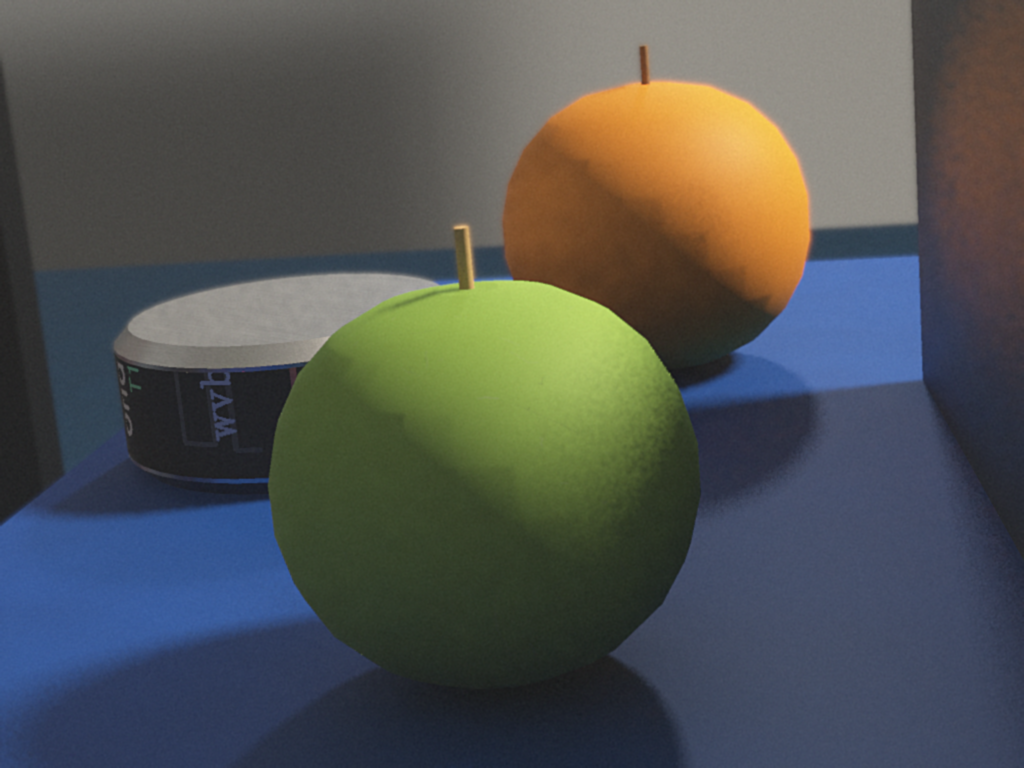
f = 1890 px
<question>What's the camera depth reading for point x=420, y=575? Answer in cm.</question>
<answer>28.4</answer>
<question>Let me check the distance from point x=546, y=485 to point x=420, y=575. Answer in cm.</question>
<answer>2.3</answer>
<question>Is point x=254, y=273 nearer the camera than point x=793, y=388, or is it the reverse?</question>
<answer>point x=793, y=388</answer>
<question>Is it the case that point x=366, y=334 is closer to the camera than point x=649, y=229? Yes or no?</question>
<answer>yes</answer>
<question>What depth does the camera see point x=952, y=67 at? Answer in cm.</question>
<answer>39.6</answer>
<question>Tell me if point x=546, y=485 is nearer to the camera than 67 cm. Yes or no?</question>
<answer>yes</answer>
